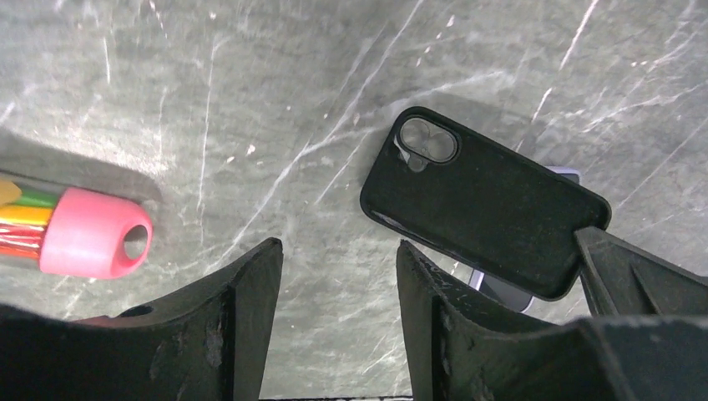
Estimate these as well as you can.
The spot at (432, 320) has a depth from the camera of 0.082 m.
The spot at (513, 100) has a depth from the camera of 0.259 m.
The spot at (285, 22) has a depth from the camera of 0.191 m.
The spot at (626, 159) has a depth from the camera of 0.327 m.
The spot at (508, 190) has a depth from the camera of 0.240 m.
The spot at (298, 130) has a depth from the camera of 0.218 m.
